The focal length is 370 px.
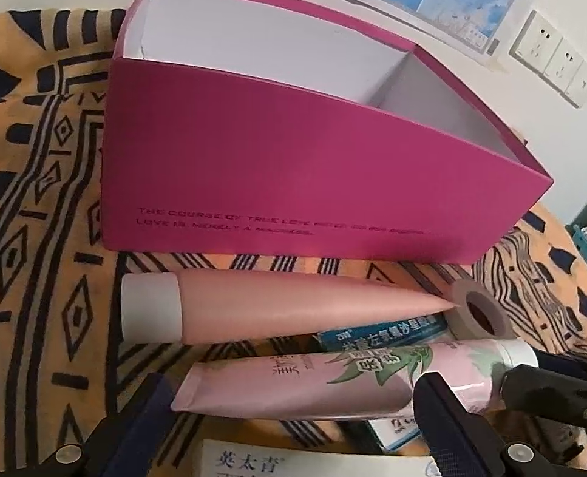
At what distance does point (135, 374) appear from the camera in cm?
14.1

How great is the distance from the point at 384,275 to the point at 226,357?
0.128 metres

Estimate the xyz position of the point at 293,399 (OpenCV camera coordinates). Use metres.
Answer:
(0.000, 0.051, 0.112)

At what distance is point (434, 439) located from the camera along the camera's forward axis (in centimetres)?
8.8

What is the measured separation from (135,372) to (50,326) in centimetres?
4.5

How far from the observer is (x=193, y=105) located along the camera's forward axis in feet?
0.437

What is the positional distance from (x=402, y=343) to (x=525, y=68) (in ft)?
1.736

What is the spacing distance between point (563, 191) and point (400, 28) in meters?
0.604

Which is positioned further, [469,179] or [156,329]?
[469,179]

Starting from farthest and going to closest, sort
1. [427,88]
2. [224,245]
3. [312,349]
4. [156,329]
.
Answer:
[427,88] → [224,245] → [312,349] → [156,329]

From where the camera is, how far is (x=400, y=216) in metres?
0.219

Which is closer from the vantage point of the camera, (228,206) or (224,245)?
(228,206)

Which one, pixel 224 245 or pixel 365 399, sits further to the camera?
pixel 224 245

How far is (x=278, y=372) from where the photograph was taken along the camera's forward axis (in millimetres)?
118

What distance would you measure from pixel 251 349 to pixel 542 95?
0.634 metres

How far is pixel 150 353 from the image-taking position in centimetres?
15.1

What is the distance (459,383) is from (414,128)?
11.5 cm

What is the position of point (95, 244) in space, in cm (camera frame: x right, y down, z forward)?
(-10.5, 0.1, 18.0)

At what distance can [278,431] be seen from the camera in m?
0.146

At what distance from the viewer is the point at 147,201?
16.5cm

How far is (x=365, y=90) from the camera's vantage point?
0.412 metres

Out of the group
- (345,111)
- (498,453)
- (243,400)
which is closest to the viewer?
(498,453)

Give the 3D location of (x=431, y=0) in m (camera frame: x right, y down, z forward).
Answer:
(0.167, -0.299, 0.374)
